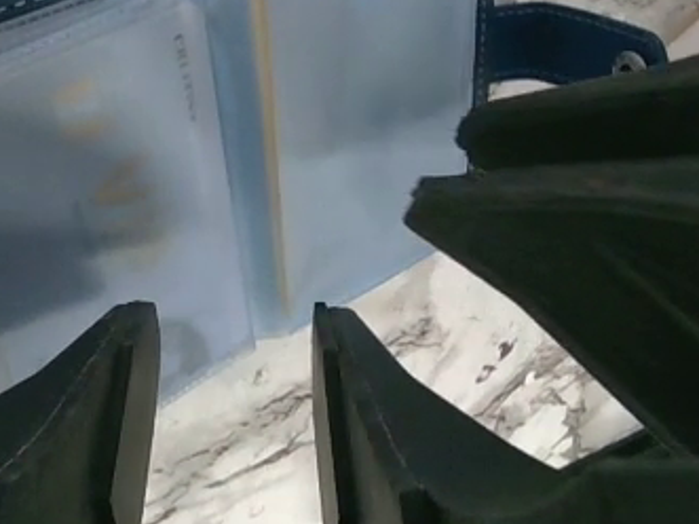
- How far are the tips of the gripper jaws from the card holder at (191, 119)?
- 3.9 cm
